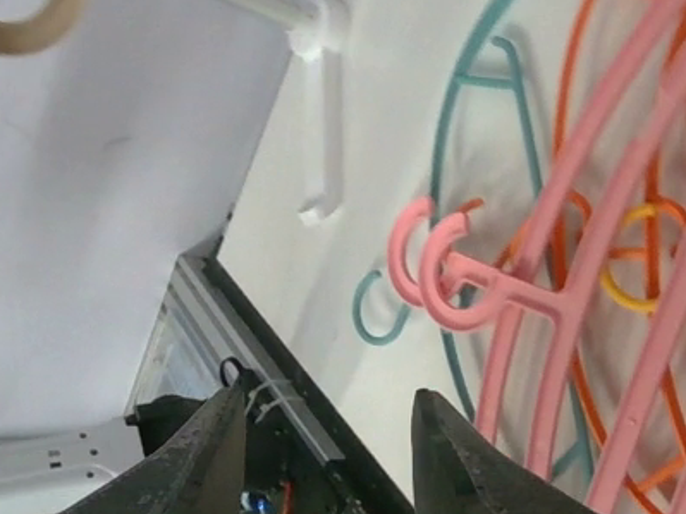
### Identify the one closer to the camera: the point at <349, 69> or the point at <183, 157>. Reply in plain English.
Between the point at <349, 69> and the point at <183, 157>, the one closer to the camera is the point at <349, 69>.

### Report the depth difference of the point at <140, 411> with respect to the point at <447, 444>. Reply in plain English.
In this image, the point at <140, 411> is behind the point at <447, 444> by roughly 0.491 m.

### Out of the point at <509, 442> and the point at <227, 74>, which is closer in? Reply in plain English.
The point at <509, 442> and the point at <227, 74> differ in depth, and the closer of them is the point at <509, 442>.

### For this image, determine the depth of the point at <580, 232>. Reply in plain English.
The distance from the camera to the point at <580, 232> is 0.460 m.

